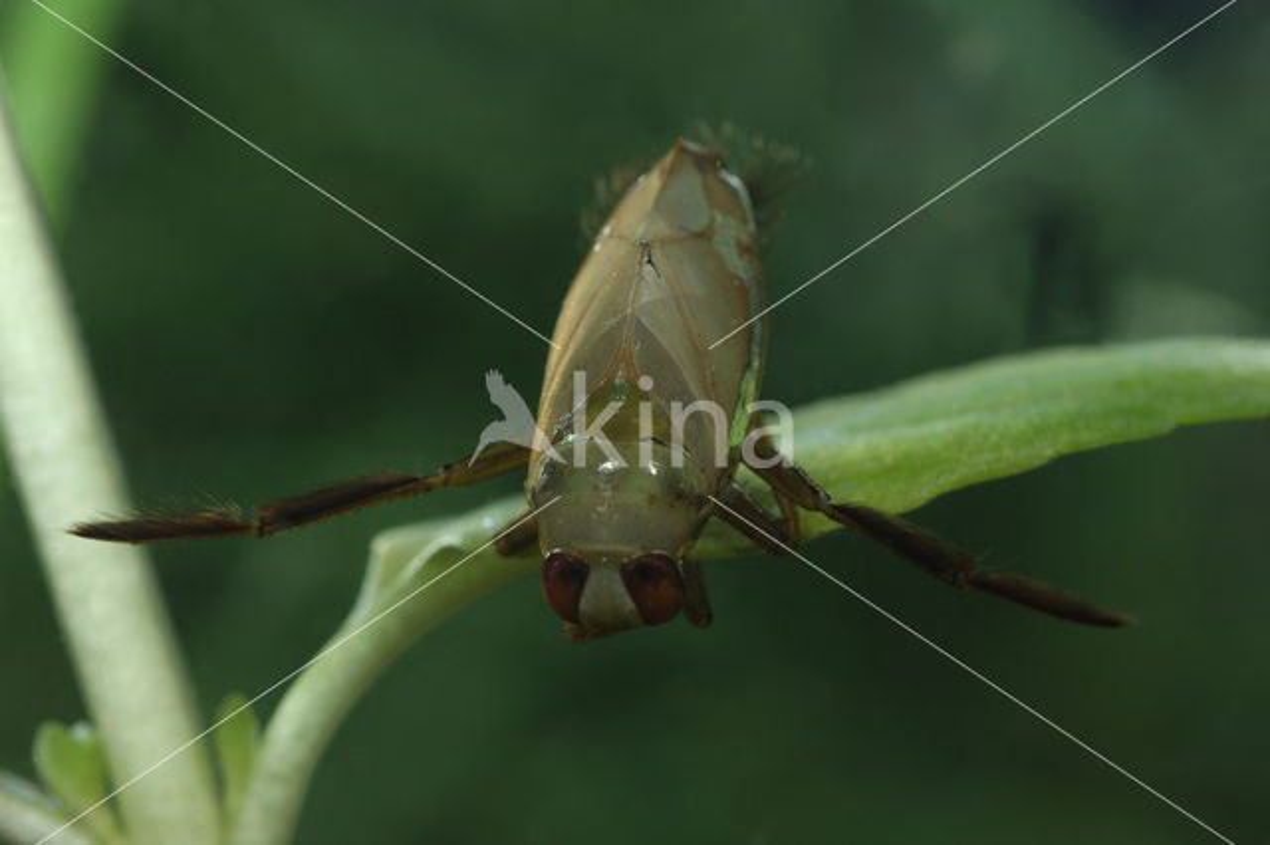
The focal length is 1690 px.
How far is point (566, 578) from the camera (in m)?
0.04
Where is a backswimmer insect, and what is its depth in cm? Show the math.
Pixel: (643, 451)
Edge pixels: (72, 530), (1120, 617)
Span in the image = sqrt((1120 - 72)**2 + (617 - 530)**2) = 1052 px
Real span ~ 2.4 cm
Depth = focal length * real span / span in the image = 1690 * 2.4 / 1052 = 3.9 cm
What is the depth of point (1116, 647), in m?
0.05
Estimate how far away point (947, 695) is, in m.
0.05
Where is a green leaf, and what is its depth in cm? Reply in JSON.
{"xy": [235, 748], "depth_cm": 3.6}
